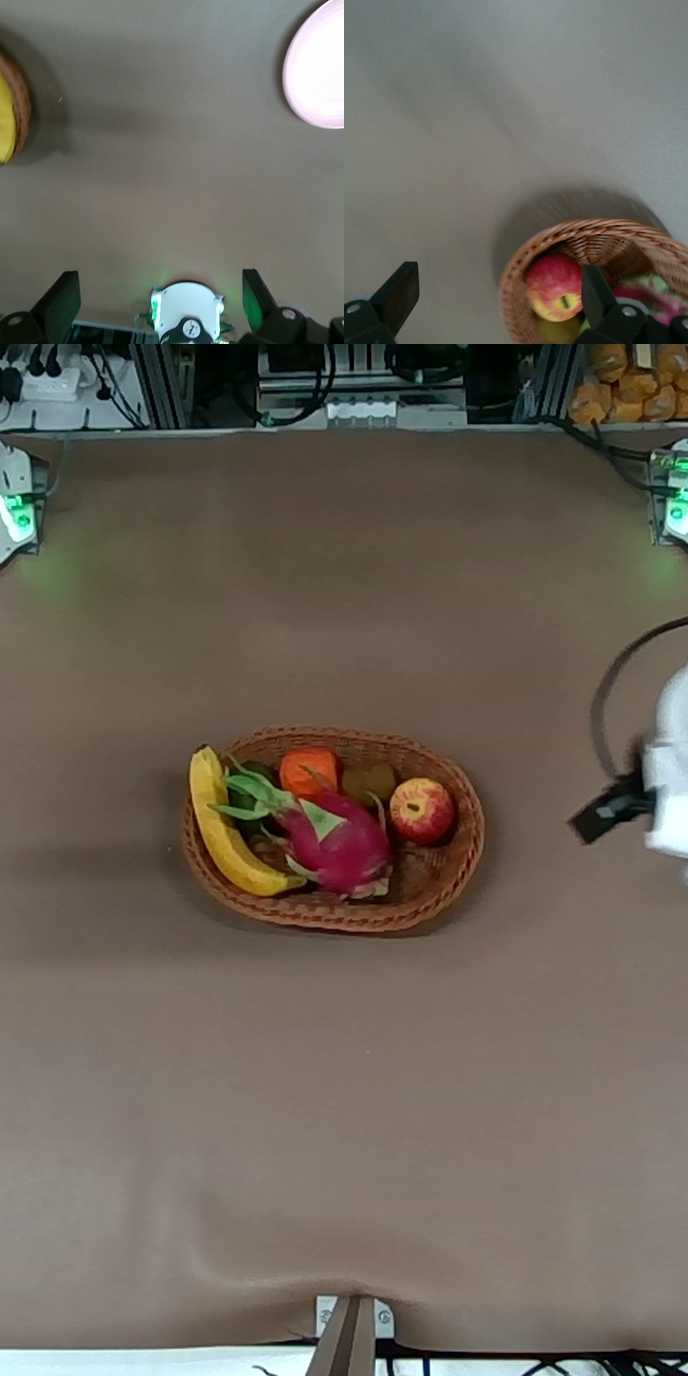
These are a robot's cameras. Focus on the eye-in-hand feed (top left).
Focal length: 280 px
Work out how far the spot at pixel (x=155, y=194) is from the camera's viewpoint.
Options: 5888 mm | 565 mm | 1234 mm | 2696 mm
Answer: 565 mm
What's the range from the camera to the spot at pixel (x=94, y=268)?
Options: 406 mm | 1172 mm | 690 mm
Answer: 690 mm
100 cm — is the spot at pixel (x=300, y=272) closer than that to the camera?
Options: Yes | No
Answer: Yes
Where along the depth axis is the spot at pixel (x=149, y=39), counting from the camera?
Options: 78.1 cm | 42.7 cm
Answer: 42.7 cm
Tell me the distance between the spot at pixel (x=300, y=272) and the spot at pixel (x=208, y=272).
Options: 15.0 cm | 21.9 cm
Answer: 21.9 cm
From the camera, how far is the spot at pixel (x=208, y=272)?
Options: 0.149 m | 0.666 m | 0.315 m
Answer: 0.666 m
